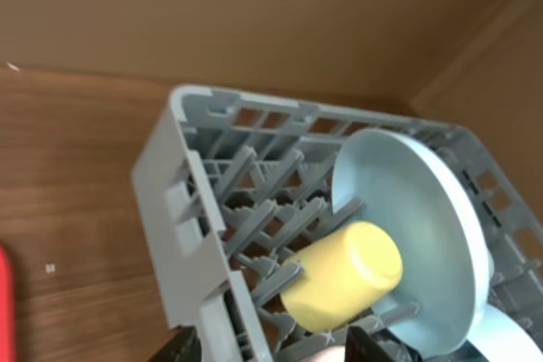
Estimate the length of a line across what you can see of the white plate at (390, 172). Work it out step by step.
True span ≈ 16.3 cm
Opposite edges: (373, 129), (459, 347)
Span in pixels = sqrt((459 - 373)^2 + (347 - 129)^2) = 234 px
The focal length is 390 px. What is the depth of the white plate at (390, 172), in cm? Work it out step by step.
Distance = focal length * true span / span in pixels = 390 * 16.3 / 234 = 27.2 cm
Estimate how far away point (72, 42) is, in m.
0.37
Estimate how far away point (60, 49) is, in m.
0.37
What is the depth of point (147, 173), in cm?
32.7
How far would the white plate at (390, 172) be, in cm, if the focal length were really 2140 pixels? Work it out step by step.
Distance = focal length * true span / span in pixels = 2140 * 16.3 / 234 = 149.1 cm
